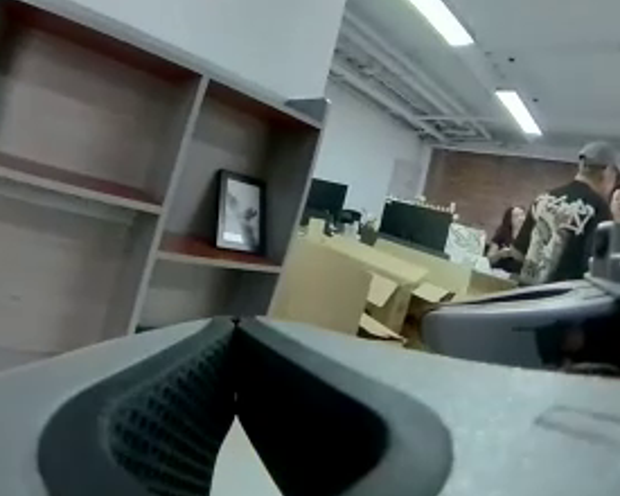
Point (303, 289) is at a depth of 115.0cm.
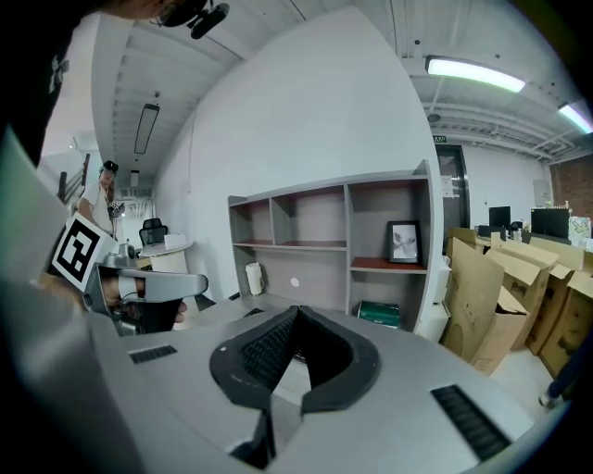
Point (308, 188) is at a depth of 48.0cm.
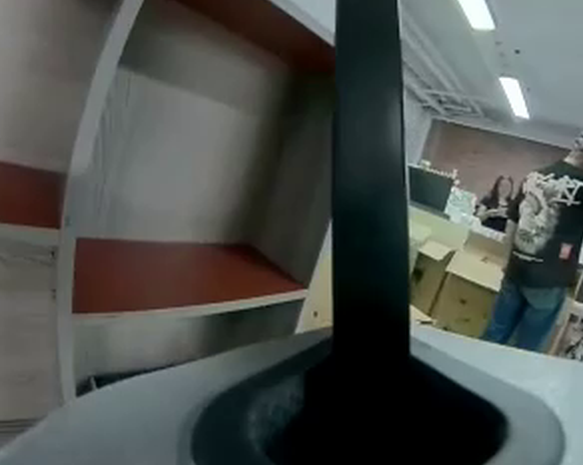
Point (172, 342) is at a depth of 45.5cm.
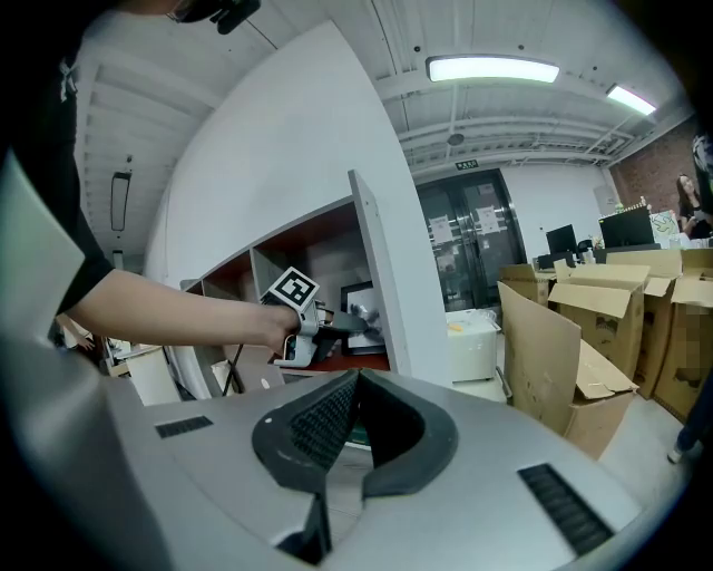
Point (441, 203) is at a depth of 256.3cm.
